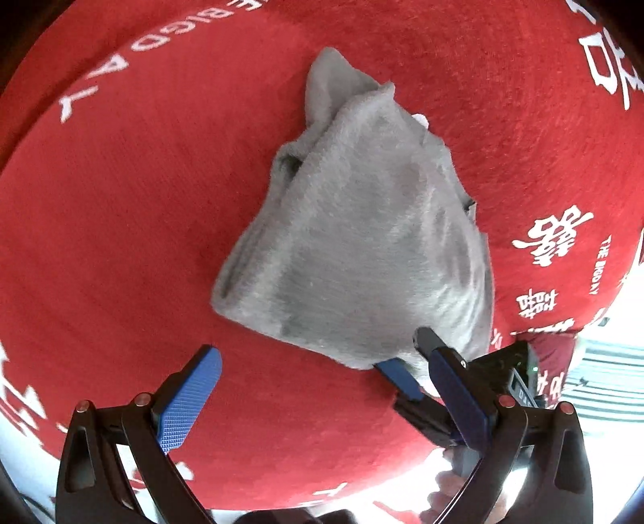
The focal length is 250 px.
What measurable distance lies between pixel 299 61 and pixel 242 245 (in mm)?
163

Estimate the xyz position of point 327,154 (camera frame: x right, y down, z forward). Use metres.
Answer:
(0.002, -0.069, 0.133)

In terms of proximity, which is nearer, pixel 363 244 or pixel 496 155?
pixel 363 244

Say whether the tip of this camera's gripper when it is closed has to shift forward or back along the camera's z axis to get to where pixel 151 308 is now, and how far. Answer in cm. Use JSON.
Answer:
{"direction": "back", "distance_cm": 3.1}

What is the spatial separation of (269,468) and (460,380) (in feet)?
0.49

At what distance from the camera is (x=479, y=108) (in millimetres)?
218

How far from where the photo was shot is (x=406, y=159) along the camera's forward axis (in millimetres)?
196

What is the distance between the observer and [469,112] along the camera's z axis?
226 mm

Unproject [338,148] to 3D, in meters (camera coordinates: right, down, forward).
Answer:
(0.009, -0.077, 0.140)

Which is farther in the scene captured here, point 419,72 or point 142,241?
point 419,72

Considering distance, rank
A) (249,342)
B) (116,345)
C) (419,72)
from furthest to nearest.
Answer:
(419,72)
(249,342)
(116,345)

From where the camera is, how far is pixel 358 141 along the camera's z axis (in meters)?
0.16

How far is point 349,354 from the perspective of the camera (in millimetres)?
160

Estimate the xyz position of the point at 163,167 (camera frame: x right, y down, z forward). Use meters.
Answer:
(-0.083, -0.055, 0.101)

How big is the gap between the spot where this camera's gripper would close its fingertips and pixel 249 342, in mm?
41

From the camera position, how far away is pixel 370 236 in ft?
0.55

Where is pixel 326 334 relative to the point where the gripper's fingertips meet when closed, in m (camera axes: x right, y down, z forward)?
(0.002, 0.001, 0.018)

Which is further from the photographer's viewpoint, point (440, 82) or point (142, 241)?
point (440, 82)

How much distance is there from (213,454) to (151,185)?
16.0 centimetres

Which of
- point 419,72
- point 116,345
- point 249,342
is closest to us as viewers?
point 116,345

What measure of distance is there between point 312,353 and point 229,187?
0.373ft

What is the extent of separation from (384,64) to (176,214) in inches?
10.14

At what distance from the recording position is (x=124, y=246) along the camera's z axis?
91 millimetres

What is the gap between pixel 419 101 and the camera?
0.23 metres

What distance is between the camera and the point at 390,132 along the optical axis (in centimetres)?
18.7

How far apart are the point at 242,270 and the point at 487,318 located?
1.150 feet

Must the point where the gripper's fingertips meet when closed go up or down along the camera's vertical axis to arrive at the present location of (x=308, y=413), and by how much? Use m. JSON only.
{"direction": "down", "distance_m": 0.063}
